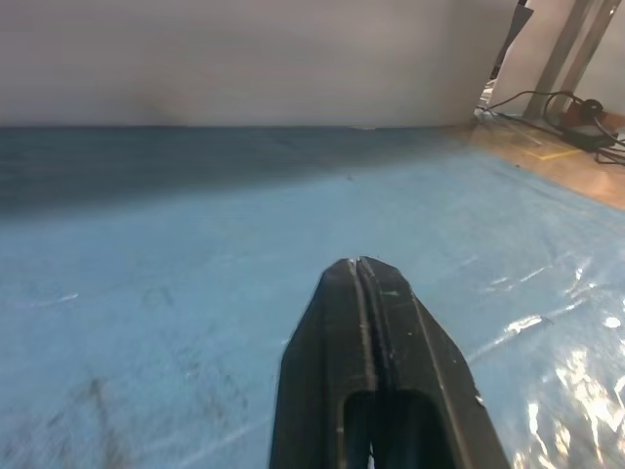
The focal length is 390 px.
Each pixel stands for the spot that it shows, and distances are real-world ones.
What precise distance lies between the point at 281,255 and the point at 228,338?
9.3 cm

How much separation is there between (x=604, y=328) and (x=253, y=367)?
254 mm

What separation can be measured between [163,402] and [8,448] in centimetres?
5.7

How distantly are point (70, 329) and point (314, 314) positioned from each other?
18.3 centimetres

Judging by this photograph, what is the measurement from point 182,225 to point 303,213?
109mm

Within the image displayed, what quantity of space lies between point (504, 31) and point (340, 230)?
2.304ft

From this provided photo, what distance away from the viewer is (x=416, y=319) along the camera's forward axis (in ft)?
0.234

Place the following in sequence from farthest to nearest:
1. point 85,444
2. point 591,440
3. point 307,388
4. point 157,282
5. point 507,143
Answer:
1. point 507,143
2. point 157,282
3. point 591,440
4. point 85,444
5. point 307,388

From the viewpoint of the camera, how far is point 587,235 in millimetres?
417

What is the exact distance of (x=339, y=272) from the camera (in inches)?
3.41

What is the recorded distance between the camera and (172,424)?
165 millimetres

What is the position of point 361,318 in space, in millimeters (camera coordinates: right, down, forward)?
(9, 15, 72)

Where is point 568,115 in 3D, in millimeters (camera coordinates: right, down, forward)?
(627, -296, 940)

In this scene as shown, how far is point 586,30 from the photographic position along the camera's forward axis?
90.1 centimetres

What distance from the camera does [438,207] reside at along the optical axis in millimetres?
419

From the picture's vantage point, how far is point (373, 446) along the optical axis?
65 millimetres

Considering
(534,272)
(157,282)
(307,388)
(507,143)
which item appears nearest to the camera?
(307,388)

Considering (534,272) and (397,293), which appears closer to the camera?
(397,293)

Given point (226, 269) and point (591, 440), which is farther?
point (226, 269)

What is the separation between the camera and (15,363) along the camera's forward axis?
0.583 feet

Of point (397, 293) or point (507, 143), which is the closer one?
point (397, 293)

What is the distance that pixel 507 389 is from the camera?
0.696ft

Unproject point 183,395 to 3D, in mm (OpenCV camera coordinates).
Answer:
(-62, 75, 178)
